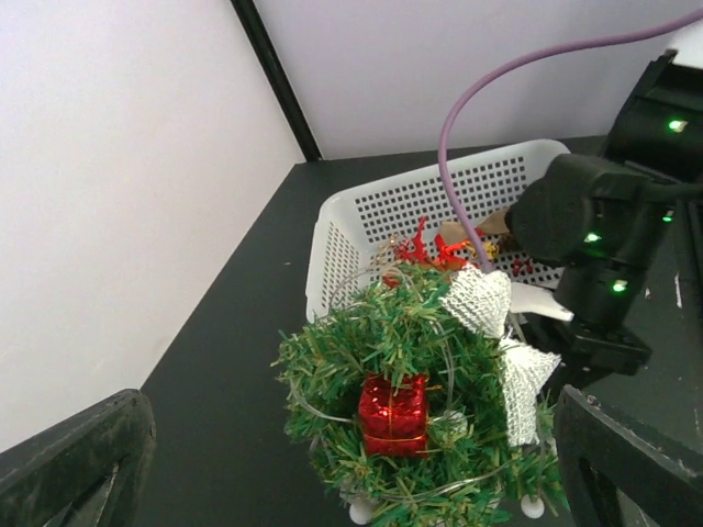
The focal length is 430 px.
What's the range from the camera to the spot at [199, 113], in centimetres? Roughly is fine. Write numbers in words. Seventy-five centimetres
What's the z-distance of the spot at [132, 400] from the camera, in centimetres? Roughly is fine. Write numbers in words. Nine centimetres
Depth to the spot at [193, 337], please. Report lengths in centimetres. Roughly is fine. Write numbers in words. Seventy centimetres
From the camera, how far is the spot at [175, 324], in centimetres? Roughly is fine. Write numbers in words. Seventy-two centimetres
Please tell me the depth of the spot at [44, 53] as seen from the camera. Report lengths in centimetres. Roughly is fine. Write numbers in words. Fifty-four centimetres
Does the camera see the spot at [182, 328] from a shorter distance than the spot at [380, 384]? No
